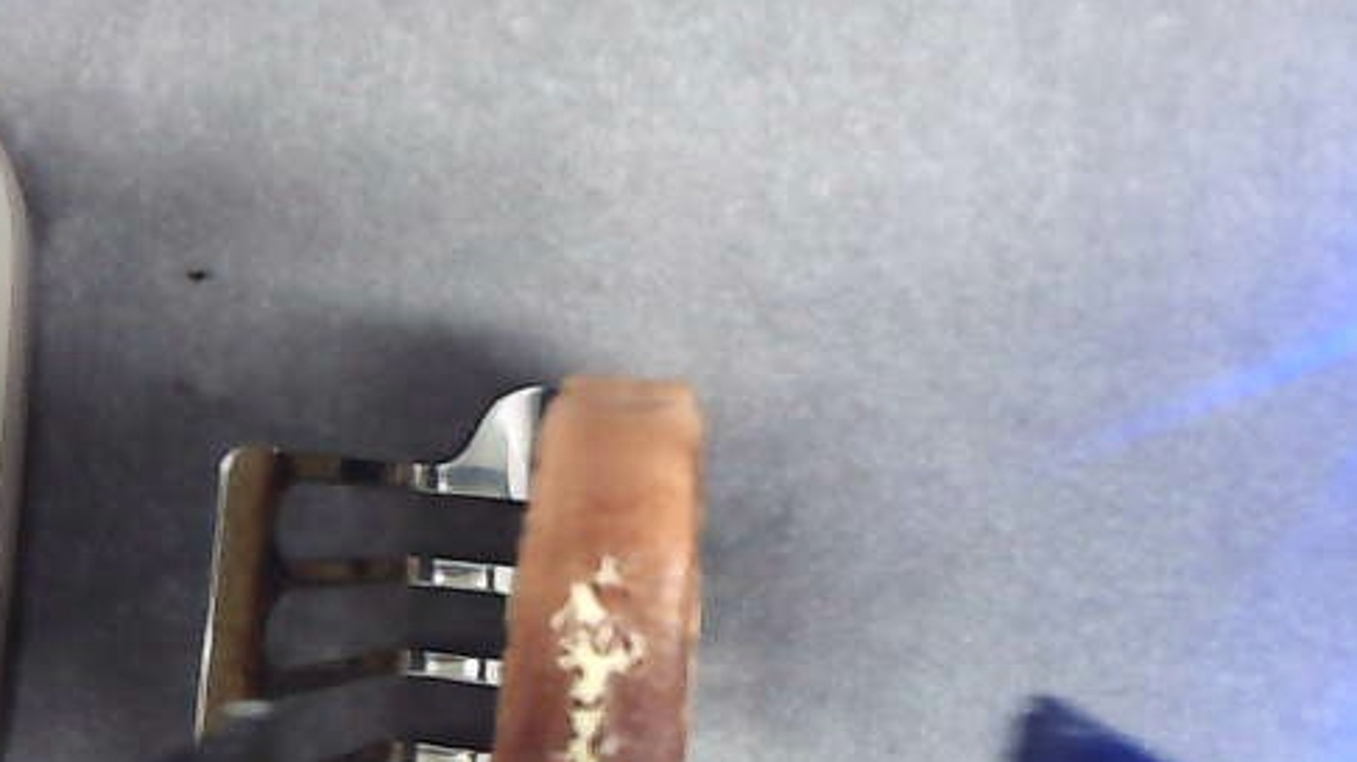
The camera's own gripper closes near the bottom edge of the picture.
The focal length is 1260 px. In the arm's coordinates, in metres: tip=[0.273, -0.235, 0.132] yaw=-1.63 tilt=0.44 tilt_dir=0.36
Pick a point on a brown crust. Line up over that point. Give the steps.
Brown crust: at (587, 738)
Where the gripper would land: (651, 743)
Error right in the image ≈ -0.002 m
Error up in the image ≈ 0.004 m
Image right, in the arm's axes = (cos(yaw), sin(yaw)) = (cos(-1.63), sin(-1.63)) = (-0.059, -0.998)
Image up, in the arm's axes = (-sin(yaw), cos(yaw)) = (0.998, -0.059)
Move = error right · image right + error up · image up = -0.002 · (-0.059, -0.998) + 0.004 · (0.998, -0.059) = (0.004, 0.002) m
New position = tip + move = (0.273, -0.235) + (0.004, 0.002) = (0.277, -0.233) m
Distance to move = √(0.004² + 0.002²) = 0.004 m
Lined up before the move (within 0.02 m)? 0.004 < 0.02, so yes
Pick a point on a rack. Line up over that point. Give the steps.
Rack: at (375, 662)
Where the gripper would land: (651, 743)
Error right in the image ≈ -0.082 m
Error up in the image ≈ -0.005 m, ignoring height (the point only appears above the landing spot because of the viewpoint)
Image right, in the arm's axes = (cos(yaw), sin(yaw)) = (cos(-1.63), sin(-1.63)) = (-0.059, -0.998)
Image up, in the arm's axes = (-sin(yaw), cos(yaw)) = (0.998, -0.059)
Move = error right · image right + error up · image up = -0.082 · (-0.059, -0.998) + (-0.005) · (0.998, -0.059) = (0.000, 0.082) m
New position = tip + move = (0.273, -0.235) + (0.000, 0.082) = (0.273, -0.153) m
Distance to move = √(0.000² + 0.082²) = 0.082 m
Lined up before the move (within 0.02 m)? 0.082 ≥ 0.02, so no
